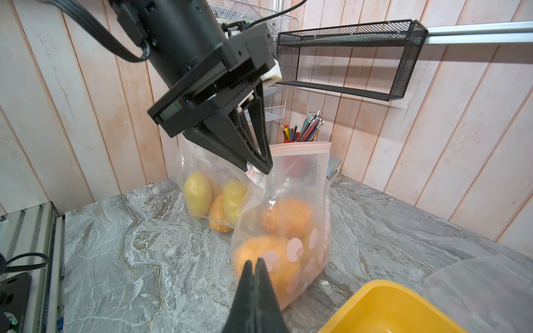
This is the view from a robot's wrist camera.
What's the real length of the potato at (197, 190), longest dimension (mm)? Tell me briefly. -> Roughly 87 millimeters at its longest.
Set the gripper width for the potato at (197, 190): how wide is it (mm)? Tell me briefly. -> Somewhere near 57 millimeters.
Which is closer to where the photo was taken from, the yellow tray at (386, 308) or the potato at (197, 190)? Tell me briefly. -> That's the yellow tray.
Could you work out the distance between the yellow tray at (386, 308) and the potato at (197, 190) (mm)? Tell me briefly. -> 347 millimeters
